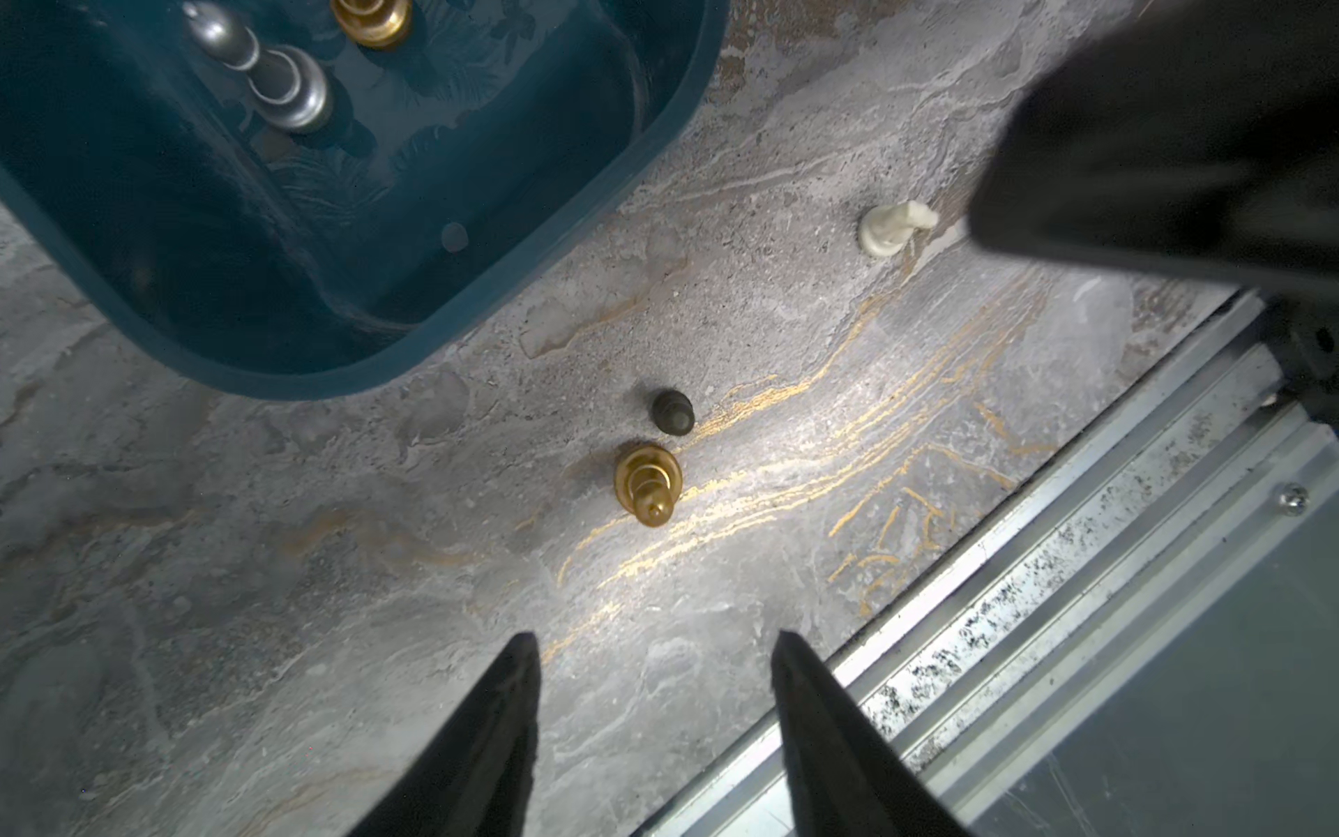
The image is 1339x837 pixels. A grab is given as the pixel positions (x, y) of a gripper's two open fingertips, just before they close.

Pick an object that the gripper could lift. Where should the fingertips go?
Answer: [[858, 269], [915, 193]]

